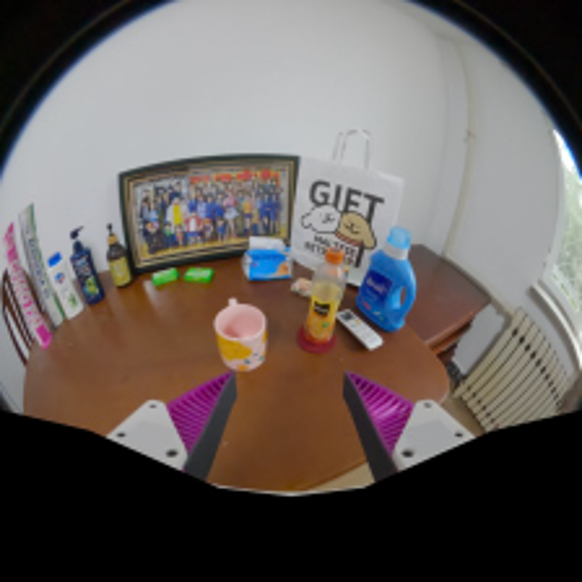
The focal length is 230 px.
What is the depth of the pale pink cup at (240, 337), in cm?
44.9
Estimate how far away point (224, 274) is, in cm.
69.2
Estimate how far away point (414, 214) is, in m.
1.181
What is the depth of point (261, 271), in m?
0.665
